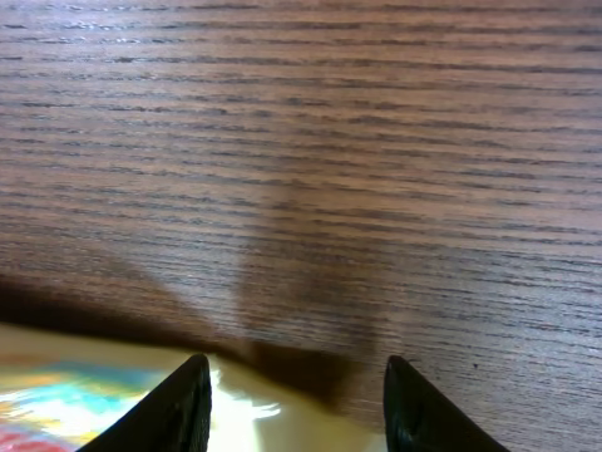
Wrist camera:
- From this vantage point, how far off is the spot at (270, 300)?
Options: 40.0 centimetres | 79.7 centimetres | 10.1 centimetres | 20.1 centimetres
- 10.1 centimetres
- Calculate the distance from the spot at (92, 371) to the spot at (270, 300).
Options: 1.8 centimetres | 5.3 centimetres | 3.1 centimetres
- 5.3 centimetres
- distance camera the spot at (403, 73)
Options: 2.6 centimetres | 7.4 centimetres | 4.4 centimetres
- 7.4 centimetres
- How far away does the spot at (262, 79) sit from the point where this was shot?
Options: 33.1 centimetres | 16.1 centimetres | 7.8 centimetres
- 7.8 centimetres
